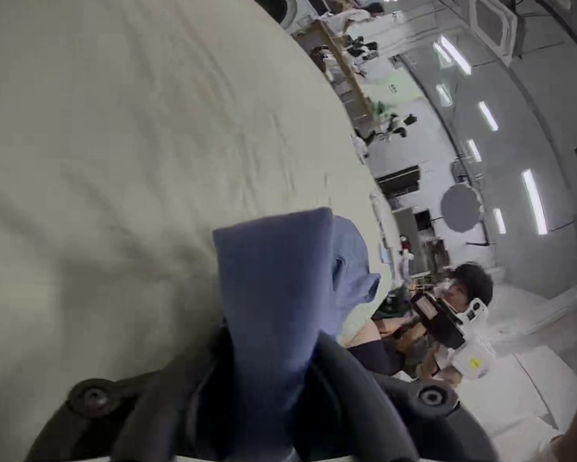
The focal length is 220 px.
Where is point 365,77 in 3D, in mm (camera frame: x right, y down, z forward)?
(1734, -3173, 3813)

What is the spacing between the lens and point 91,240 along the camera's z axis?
8.5 centimetres

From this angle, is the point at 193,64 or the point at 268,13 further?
the point at 268,13

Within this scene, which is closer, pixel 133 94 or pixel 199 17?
pixel 133 94

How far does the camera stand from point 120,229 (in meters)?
0.101

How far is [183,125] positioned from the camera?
15.6cm

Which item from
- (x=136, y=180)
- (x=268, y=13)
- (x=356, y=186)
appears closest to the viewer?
(x=136, y=180)

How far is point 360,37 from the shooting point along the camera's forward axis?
376.2cm

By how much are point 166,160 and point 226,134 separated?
8.4 centimetres

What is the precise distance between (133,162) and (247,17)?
1.908 ft

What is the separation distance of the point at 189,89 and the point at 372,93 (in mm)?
5756

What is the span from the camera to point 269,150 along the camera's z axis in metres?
0.270

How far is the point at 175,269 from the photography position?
12.8cm

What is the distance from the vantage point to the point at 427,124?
508.3cm

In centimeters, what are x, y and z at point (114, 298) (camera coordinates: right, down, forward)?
(-9.0, 3.9, 9.0)

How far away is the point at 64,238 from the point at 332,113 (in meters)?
0.929

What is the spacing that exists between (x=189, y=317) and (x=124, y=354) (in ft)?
0.161

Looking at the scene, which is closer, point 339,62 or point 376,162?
point 339,62

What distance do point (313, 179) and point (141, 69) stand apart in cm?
30.6

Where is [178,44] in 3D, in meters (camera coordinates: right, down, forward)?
(-0.115, -0.205, 0.165)

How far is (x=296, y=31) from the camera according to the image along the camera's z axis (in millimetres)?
1110

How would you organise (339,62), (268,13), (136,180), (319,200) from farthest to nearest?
(339,62), (268,13), (319,200), (136,180)

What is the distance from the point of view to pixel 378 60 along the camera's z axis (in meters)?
5.116
